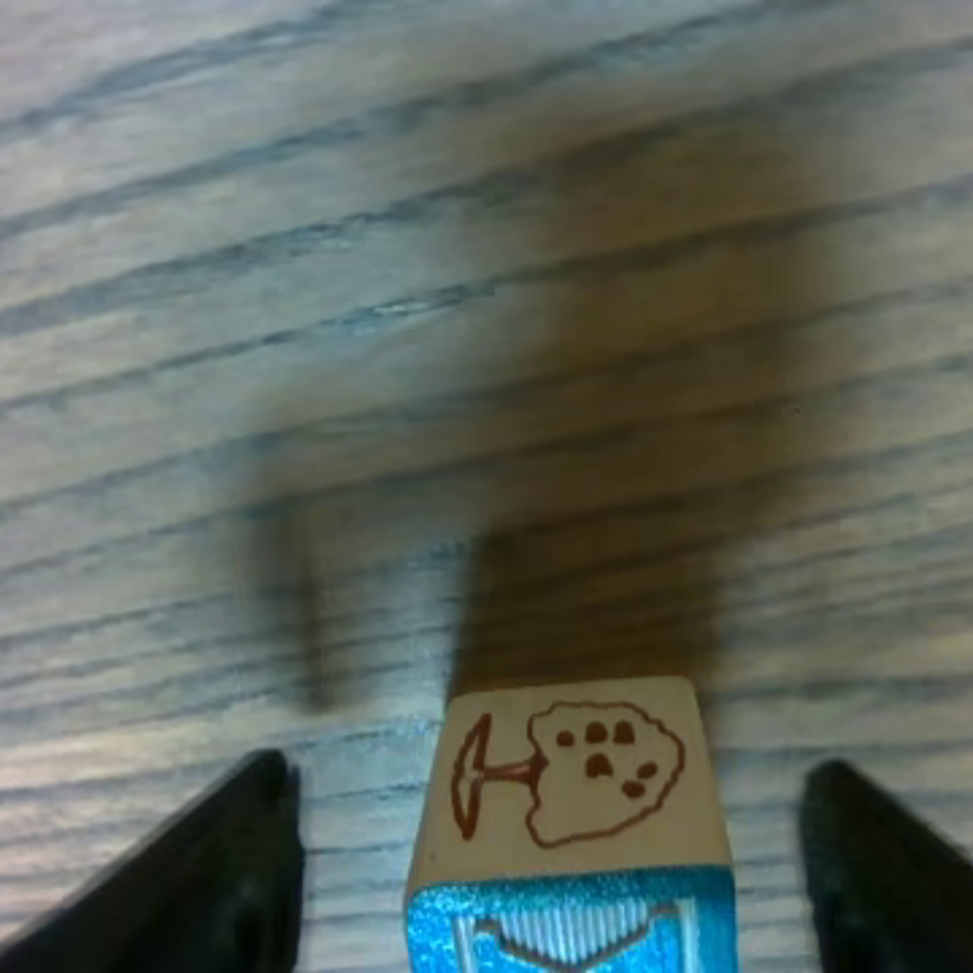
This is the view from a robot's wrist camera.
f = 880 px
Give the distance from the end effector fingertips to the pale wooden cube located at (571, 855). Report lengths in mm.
12 mm

